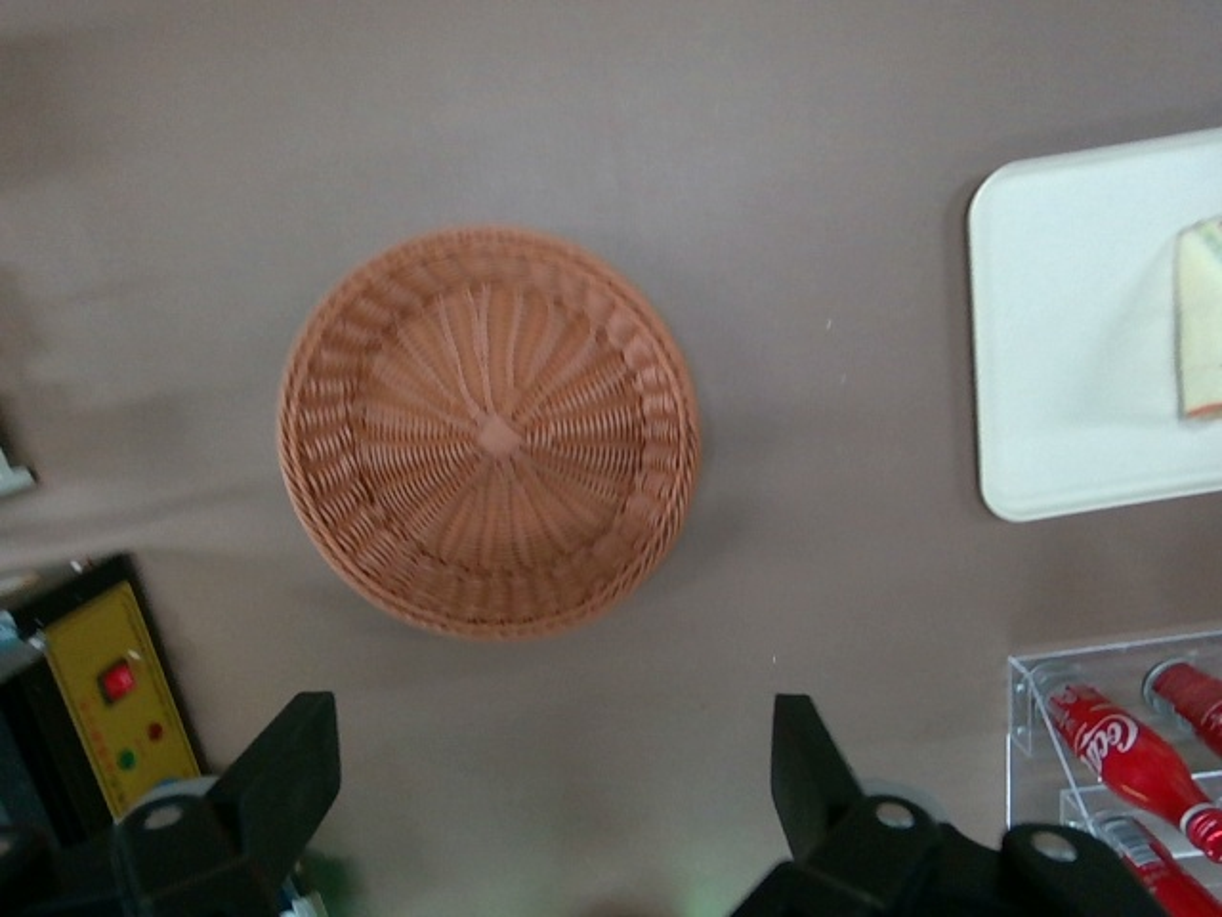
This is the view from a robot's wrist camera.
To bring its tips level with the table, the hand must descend 41.3cm.
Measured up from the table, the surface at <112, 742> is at 8.9cm.
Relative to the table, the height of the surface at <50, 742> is 12.9cm.
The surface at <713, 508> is 0.0cm above the table.
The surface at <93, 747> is 10.5cm above the table.
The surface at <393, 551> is 2.3cm above the table.
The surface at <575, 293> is 2.8cm above the table.
